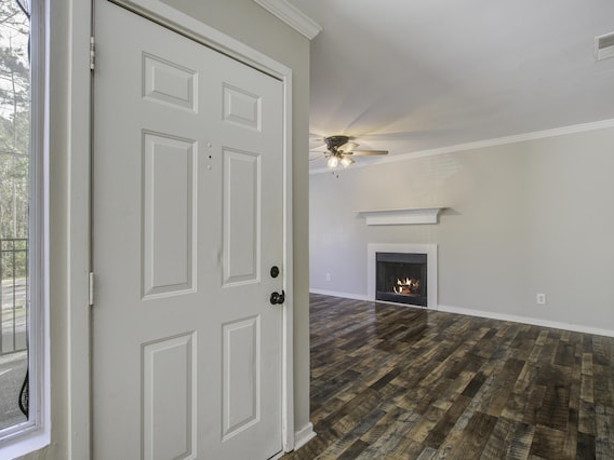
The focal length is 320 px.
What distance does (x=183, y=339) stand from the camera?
1.37 metres

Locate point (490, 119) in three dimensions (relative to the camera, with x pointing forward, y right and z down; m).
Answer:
(3.72, 2.07, -1.25)

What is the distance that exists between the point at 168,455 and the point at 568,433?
2279mm

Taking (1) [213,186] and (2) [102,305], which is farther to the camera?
(1) [213,186]

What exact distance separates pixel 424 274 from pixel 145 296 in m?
4.71

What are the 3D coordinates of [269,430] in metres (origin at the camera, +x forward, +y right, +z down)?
(1.72, -0.20, 1.07)

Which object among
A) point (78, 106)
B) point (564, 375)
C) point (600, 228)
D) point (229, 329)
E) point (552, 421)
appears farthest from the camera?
point (600, 228)

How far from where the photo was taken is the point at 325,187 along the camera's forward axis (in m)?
6.36

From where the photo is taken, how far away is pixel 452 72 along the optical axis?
2.61 metres

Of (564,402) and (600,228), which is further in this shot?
(600,228)

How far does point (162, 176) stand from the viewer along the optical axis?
1300mm

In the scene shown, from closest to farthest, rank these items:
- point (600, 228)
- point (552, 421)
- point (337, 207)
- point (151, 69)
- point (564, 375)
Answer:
1. point (151, 69)
2. point (552, 421)
3. point (564, 375)
4. point (600, 228)
5. point (337, 207)

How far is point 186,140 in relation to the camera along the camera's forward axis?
137 centimetres

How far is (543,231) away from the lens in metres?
4.23

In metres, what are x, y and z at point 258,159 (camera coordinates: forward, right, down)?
(1.67, -0.25, -0.37)

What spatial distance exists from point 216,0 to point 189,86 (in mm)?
467

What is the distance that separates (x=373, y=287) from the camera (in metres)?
5.71

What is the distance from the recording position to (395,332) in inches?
157

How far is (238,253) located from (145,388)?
669mm

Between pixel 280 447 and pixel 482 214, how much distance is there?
416 cm

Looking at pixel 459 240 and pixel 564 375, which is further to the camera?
pixel 459 240

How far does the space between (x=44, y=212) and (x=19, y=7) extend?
68 centimetres

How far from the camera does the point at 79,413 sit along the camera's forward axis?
42.0 inches
